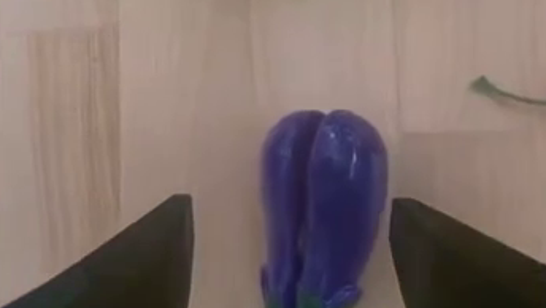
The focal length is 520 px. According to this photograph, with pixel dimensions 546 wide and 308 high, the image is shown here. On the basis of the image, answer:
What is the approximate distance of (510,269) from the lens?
2.89 inches

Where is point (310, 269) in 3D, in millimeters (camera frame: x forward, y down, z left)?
(140, 31, -10)

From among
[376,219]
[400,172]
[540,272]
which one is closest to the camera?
[540,272]

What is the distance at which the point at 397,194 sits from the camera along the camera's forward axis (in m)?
0.166

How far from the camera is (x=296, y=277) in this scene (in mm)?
143

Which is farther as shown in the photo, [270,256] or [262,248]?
[262,248]

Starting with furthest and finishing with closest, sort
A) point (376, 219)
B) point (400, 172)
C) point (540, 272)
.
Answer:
point (400, 172)
point (376, 219)
point (540, 272)

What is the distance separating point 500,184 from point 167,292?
12.2cm

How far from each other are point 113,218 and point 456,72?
0.124 metres

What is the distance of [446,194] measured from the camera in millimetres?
165

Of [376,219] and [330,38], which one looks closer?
[376,219]

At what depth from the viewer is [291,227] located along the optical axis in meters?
0.140

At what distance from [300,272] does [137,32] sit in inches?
3.93

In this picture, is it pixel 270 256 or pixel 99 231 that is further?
pixel 99 231

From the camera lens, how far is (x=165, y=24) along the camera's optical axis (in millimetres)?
177

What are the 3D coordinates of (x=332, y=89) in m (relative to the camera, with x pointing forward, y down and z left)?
(0.170, -0.021, -0.019)

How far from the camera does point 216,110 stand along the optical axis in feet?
0.571

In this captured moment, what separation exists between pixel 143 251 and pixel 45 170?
12.4cm

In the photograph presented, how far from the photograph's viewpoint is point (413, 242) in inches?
4.00

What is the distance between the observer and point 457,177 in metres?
0.165

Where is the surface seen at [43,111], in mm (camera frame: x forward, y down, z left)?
(181, -15, 83)

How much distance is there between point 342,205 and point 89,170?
9.2cm
